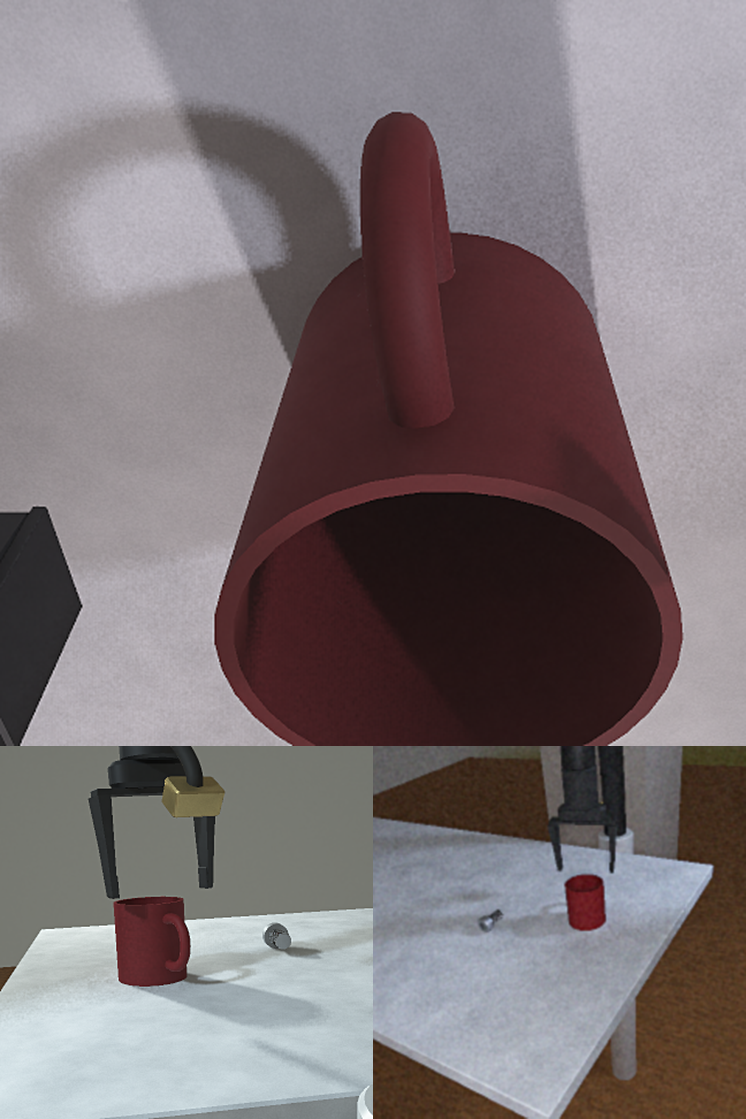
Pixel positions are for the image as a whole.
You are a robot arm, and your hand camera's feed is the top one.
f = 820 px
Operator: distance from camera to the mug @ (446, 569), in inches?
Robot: 7.3 inches
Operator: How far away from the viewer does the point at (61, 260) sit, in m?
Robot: 0.187 meters
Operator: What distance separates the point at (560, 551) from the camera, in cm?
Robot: 17.4 centimeters
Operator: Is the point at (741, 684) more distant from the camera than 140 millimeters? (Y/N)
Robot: Y
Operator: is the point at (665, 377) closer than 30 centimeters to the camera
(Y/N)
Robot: Y
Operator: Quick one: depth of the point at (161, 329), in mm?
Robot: 195 millimeters
